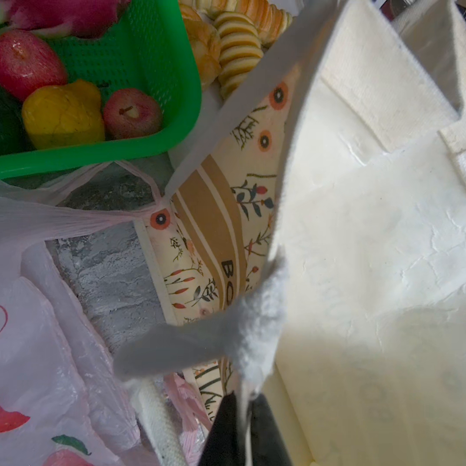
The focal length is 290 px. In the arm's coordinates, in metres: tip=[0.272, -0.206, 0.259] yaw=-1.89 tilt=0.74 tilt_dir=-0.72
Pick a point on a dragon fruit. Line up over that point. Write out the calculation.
Dragon fruit: pixel (51, 18)
Spot straight below the gripper: (165, 340)
Error right in the picture ≈ -0.127 m
Error up in the picture ≈ 0.287 m
Picture right, in the arm's axes = (cos(yaw), sin(yaw)) = (cos(-1.89), sin(-1.89)) = (-0.314, -0.949)
Picture up, in the arm's axes = (-sin(yaw), cos(yaw)) = (0.949, -0.314)
Move = error right * picture right + error up * picture up = -0.127 * (-0.314, -0.949) + 0.287 * (0.949, -0.314) = (0.312, 0.030) m
Goal = tip + move = (0.272, -0.206) + (0.312, 0.030) = (0.584, -0.176) m
Length of the move = sqrt(0.312^2 + 0.030^2) = 0.313 m
Already lined up (within 0.02 m)? 0.313 >= 0.02, so no
